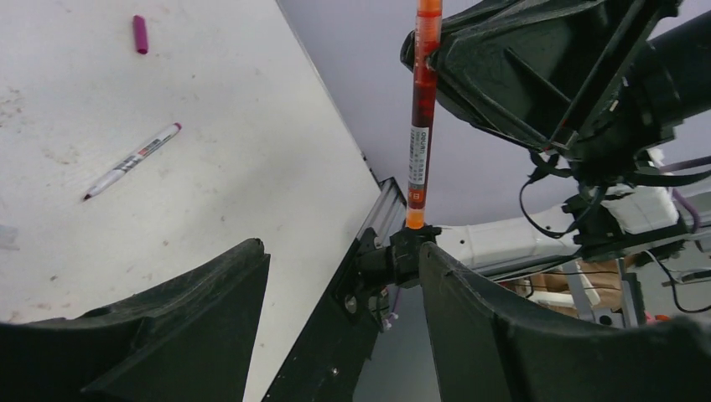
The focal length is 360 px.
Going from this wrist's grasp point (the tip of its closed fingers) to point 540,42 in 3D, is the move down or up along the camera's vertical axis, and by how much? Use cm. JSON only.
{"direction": "up", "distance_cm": 8.9}

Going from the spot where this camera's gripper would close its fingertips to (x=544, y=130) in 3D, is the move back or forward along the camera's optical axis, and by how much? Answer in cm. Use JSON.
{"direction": "forward", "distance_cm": 2.4}

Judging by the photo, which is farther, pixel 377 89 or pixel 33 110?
pixel 377 89

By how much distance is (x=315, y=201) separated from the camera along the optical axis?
58.6cm

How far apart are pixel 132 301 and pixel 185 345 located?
0.055ft

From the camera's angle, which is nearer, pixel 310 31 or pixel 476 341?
pixel 476 341

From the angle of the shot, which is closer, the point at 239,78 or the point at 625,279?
the point at 239,78

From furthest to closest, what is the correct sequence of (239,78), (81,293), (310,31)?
(310,31) > (239,78) > (81,293)

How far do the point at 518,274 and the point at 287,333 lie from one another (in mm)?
613

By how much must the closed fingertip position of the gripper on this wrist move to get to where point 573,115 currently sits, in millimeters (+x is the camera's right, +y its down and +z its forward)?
(115, -62, 30)

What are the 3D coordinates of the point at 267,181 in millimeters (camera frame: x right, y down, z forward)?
(-119, -34, 504)

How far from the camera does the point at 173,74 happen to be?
16.65 inches

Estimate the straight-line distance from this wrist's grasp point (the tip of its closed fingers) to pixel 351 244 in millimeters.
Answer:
490

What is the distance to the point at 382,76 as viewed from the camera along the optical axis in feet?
2.50

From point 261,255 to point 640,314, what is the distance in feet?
2.28

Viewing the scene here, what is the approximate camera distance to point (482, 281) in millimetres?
98

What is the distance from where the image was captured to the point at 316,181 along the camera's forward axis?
1.990 ft

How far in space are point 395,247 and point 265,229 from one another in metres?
0.20

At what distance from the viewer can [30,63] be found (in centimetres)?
30.0

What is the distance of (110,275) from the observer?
0.30m

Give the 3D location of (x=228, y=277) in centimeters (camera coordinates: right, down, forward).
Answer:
(-3.6, 2.1, 10.4)

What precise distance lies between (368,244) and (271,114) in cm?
28.4

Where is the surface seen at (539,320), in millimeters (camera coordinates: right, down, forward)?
(36, 22, 69)

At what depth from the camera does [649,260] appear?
633 mm

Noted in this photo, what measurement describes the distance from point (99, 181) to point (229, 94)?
23.0cm

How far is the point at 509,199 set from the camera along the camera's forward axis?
801 mm

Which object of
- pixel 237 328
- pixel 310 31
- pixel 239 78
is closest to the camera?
pixel 237 328
